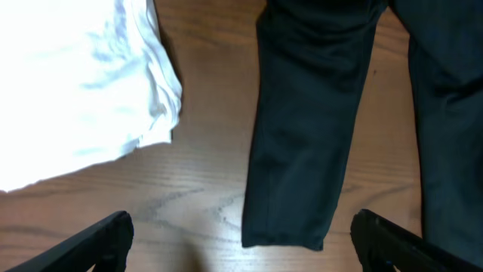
Which way, left or right, should the black trousers at (315, 32) be dragged across the image to reach the white garment at (91, 86)?
left
If the robot picked up the black trousers at (315, 32) and carried it over to the white garment at (91, 86), would it move up or down in the image?
down
Would the gripper fingertips undershoot the white garment at (91, 86) given a forward move of 83 millimetres?
Yes
